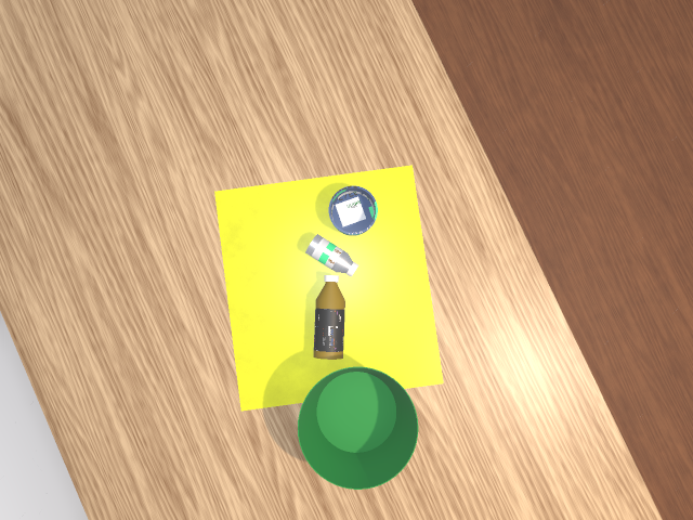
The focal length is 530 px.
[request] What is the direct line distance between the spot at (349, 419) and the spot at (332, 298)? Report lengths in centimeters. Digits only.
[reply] 26
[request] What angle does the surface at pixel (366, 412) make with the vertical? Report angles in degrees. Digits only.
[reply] 90
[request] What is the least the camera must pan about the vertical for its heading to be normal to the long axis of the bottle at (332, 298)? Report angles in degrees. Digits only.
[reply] 88
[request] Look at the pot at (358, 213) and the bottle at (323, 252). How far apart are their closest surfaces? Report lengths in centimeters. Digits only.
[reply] 3
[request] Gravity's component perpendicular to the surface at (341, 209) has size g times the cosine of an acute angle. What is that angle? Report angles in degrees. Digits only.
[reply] 0
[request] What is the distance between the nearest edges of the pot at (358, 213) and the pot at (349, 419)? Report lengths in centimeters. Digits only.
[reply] 27
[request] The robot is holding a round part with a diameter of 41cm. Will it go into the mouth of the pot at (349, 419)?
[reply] no
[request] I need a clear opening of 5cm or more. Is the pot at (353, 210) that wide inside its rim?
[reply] yes
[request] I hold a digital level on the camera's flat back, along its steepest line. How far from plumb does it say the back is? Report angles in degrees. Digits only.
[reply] 87
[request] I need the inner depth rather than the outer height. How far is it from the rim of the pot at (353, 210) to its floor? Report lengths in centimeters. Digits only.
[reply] 5
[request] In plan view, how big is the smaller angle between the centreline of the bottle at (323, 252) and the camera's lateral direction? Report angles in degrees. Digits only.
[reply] 33
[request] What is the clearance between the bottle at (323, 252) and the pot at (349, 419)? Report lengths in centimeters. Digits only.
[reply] 19
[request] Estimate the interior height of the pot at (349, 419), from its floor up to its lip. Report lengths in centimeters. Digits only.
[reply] 13
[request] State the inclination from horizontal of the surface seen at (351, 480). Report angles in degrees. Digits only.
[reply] 79
